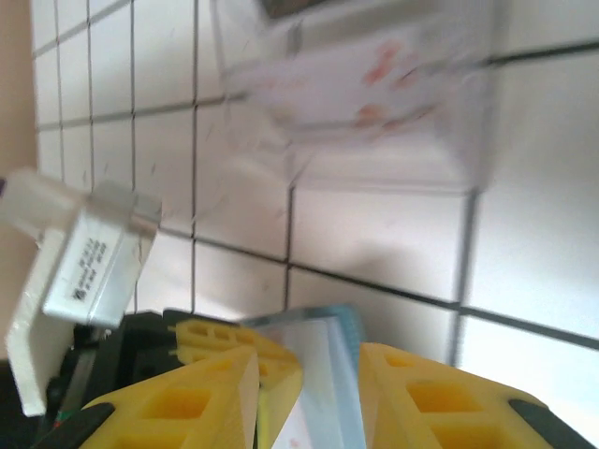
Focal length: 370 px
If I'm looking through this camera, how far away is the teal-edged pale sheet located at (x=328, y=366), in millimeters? 177 millimeters
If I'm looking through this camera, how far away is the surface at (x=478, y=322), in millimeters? 151 millimeters
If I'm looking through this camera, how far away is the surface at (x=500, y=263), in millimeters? 144 millimeters
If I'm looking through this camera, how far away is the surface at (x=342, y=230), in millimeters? 193 millimeters
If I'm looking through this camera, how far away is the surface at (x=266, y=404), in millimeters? 148 millimeters
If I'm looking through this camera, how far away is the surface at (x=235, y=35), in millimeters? 235 millimeters
